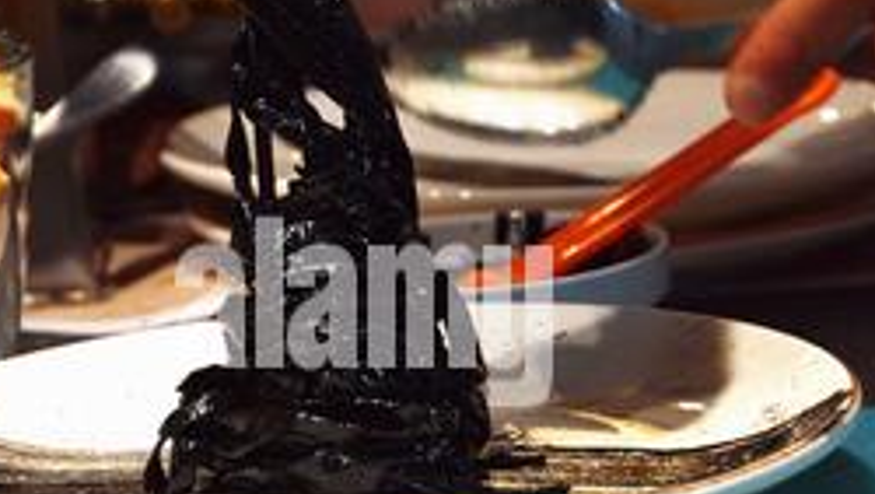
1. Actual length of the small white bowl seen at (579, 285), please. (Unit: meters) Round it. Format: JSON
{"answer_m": 0.1}
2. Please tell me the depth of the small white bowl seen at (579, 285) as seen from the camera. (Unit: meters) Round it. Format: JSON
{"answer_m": 1.6}
